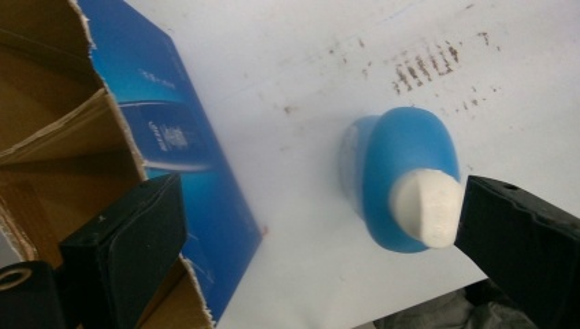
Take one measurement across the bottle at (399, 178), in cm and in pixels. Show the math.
Actual size ~ 7.9 cm
Endpoints: (387, 111), (414, 251)
Size in the image = sqrt((414 - 387)**2 + (251 - 111)**2) = 143 px
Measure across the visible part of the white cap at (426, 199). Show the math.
Actual size ~ 3.2 cm
Endpoints: (418, 239), (432, 170)
Size in the image = sqrt((432 - 418)**2 + (239 - 170)**2) = 70 px
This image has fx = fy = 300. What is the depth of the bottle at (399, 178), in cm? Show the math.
Distance = focal length * actual size / size in the image = 300 * 7.9 / 143 = 16.6 cm
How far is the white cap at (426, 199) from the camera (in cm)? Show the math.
Distance = focal length * actual size / size in the image = 300 * 3.2 / 70 = 13.7 cm
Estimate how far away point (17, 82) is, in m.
0.23
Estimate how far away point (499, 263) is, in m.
0.08
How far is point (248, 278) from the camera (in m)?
0.34
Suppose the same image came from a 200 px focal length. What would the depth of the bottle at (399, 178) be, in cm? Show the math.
Distance = focal length * actual size / size in the image = 200 * 7.9 / 143 = 11.0 cm
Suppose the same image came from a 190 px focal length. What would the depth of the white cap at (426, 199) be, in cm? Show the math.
Distance = focal length * actual size / size in the image = 190 * 3.2 / 70 = 8.7 cm
